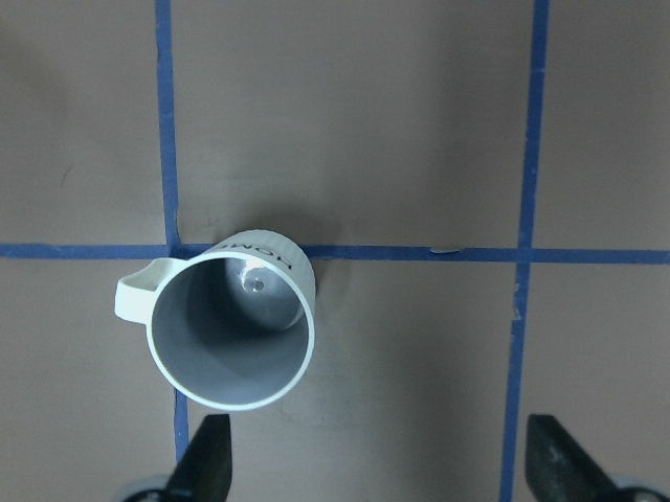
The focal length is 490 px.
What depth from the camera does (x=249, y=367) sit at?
11.55 inches

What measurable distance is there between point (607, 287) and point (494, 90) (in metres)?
0.16

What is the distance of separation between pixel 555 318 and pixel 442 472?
14.3 centimetres

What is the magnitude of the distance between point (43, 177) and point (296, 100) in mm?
178

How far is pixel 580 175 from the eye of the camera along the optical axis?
32.8cm

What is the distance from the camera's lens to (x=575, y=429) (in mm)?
361

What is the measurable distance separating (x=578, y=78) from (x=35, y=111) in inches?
14.05

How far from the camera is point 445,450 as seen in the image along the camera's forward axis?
36.4 centimetres

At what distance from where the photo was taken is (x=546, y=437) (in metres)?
0.13

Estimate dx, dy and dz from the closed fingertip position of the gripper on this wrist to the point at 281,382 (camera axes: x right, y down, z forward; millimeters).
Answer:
(-43, 12, 99)

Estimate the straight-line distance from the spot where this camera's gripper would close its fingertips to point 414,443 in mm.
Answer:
224

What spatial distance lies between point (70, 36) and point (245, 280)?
0.19 metres

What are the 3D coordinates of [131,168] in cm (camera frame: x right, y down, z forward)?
(-13.8, -5.6, 32.5)

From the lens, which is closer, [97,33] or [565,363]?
[97,33]

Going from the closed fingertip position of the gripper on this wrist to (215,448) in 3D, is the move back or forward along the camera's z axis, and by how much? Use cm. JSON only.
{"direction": "back", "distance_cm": 3.3}

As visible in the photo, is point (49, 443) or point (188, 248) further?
point (49, 443)

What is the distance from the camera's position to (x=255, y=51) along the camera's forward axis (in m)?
0.31

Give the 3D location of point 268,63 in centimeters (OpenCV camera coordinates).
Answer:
(-4.5, -12.3, 31.4)

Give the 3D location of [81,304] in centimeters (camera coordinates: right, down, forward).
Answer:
(-18.0, 3.7, 34.1)

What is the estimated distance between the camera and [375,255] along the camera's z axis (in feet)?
1.10

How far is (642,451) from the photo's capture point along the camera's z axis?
0.36 m

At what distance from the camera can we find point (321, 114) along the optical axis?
32.0cm

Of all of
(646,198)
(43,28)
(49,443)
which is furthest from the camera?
(49,443)

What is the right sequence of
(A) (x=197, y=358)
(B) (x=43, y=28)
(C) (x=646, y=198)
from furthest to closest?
(C) (x=646, y=198), (B) (x=43, y=28), (A) (x=197, y=358)

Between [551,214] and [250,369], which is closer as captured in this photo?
[250,369]

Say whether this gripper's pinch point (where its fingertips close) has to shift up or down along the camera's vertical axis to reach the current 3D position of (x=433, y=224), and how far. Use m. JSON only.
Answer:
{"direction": "up", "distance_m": 0.077}

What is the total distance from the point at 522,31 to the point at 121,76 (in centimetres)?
26.1
